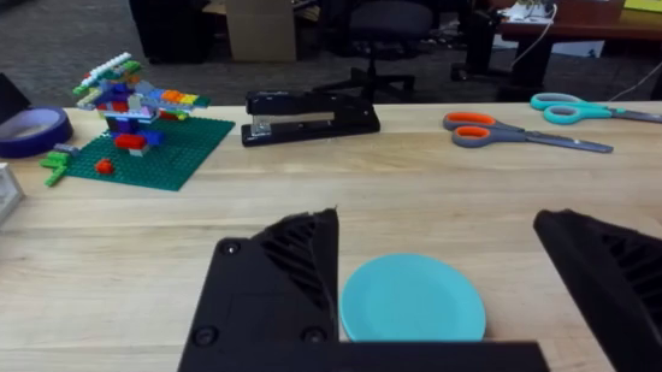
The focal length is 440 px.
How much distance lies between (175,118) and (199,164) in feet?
0.43

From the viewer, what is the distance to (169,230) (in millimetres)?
439

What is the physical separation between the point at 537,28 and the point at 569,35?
0.380 feet

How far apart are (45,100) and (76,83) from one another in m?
0.26

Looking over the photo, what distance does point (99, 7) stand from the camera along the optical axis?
4512mm

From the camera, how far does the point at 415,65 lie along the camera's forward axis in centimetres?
304.1

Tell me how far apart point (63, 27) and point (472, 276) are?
15.335 feet

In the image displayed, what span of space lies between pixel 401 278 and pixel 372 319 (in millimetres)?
50

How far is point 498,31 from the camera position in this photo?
1366mm

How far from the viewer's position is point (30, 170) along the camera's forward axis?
53.0 cm

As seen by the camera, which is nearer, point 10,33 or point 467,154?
point 467,154

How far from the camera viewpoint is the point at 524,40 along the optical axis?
140.3 centimetres

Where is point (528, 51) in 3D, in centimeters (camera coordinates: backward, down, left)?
(-141.5, -43.8, -64.4)

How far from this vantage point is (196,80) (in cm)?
300.6

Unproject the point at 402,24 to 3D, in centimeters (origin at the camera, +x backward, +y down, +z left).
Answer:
(-206.2, -75.9, -33.8)

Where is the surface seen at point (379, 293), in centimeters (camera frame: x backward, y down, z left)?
(-36.6, 9.0, -4.1)

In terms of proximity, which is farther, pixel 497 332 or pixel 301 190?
pixel 301 190

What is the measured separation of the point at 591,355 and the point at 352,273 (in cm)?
19.4

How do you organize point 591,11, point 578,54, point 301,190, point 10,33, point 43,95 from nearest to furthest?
point 301,190 → point 591,11 → point 43,95 → point 578,54 → point 10,33

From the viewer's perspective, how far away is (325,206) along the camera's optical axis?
467mm

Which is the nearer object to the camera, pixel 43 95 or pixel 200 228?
pixel 200 228

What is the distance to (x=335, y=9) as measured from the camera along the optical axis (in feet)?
6.99

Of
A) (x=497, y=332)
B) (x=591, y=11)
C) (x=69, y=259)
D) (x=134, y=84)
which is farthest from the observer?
(x=591, y=11)
